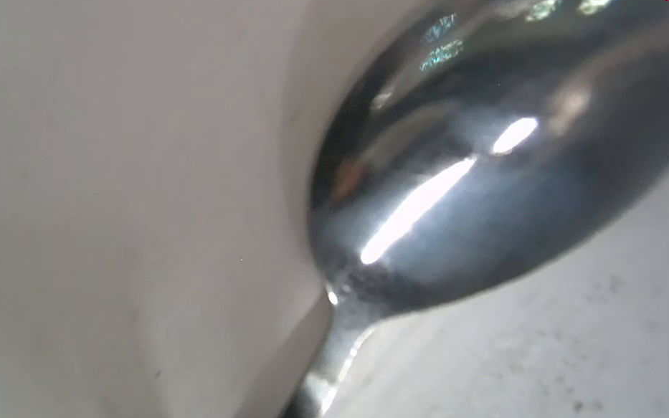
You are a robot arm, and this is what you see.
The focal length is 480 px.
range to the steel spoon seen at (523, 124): 60 mm.
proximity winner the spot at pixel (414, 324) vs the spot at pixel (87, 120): The spot at pixel (87, 120).
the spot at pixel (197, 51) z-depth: 55 mm.
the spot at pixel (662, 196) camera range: 76 mm.
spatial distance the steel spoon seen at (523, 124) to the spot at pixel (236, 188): 34 mm.
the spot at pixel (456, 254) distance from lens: 67 mm.
